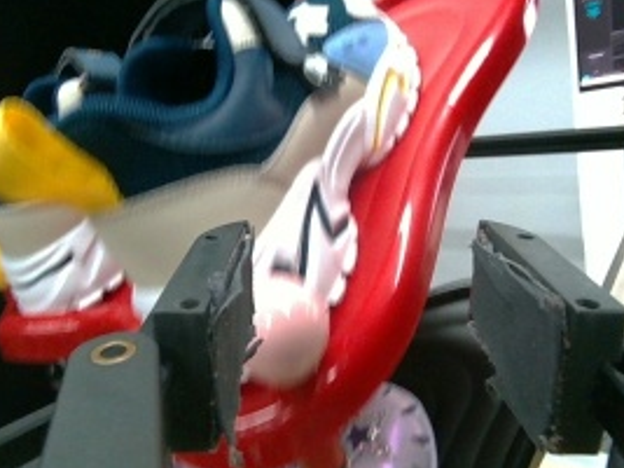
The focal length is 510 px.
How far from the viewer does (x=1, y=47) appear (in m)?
1.097

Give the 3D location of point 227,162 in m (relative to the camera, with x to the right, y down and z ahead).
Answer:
(-0.035, -0.029, 0.210)

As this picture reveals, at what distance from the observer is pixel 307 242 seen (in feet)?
0.596

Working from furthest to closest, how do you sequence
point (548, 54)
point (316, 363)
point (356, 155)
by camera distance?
point (548, 54), point (356, 155), point (316, 363)

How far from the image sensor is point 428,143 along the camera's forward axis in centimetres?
20.6

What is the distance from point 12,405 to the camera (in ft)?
3.700

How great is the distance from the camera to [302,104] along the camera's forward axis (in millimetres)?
213

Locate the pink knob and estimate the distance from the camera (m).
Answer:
(283, 342), 0.152 m

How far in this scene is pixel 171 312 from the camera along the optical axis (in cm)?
7.0

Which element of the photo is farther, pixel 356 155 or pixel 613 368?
pixel 356 155

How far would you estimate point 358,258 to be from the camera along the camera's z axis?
0.189 meters

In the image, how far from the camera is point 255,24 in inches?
8.22

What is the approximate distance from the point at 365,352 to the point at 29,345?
198 millimetres

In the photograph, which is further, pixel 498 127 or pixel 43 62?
pixel 498 127

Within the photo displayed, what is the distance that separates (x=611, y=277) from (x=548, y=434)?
2081 mm

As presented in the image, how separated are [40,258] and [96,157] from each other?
6.6 cm

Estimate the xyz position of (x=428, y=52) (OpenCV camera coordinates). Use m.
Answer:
(0.063, -0.097, 0.270)

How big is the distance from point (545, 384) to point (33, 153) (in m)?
0.218
